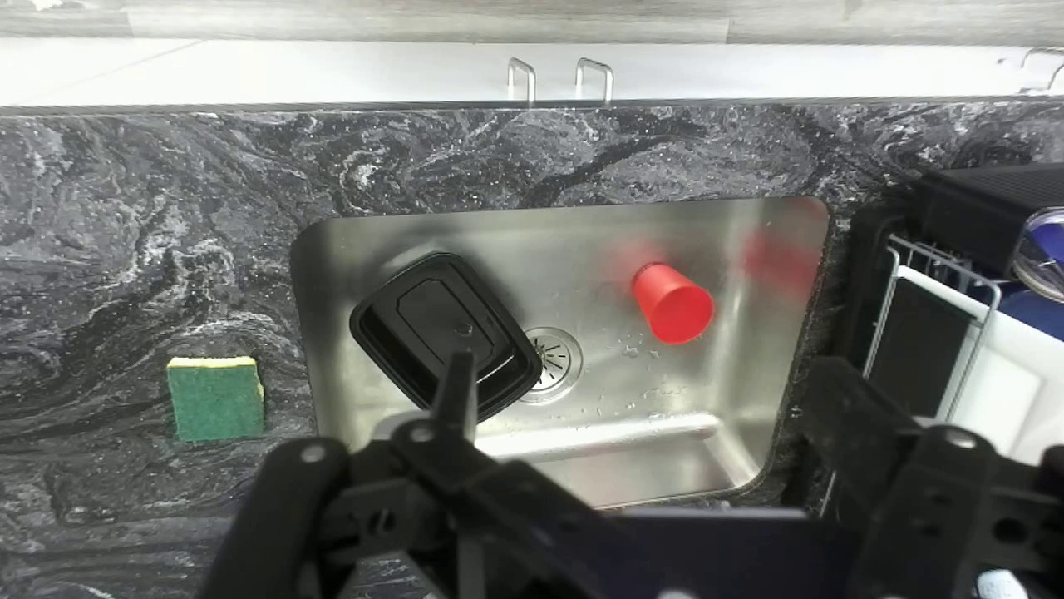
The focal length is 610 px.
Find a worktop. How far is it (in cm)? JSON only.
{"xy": [92, 232], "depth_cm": 46.9}
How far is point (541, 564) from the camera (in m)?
0.081
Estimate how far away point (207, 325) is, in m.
0.522
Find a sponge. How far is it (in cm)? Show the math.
Pixel: (219, 402)
Opposite edges: (171, 400), (263, 396)
Apparent size = √((263 − 171)² + (400 − 396)²) = 92 px
Real size ≈ 7.7 cm
Depth = focal length × real size ÷ apparent size = 610 × 7.7 ÷ 92 = 51.1 cm
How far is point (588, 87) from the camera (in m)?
0.548
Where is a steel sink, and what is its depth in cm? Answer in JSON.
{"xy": [583, 259], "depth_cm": 72.1}
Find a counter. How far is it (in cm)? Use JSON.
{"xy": [166, 232], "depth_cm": 47.9}
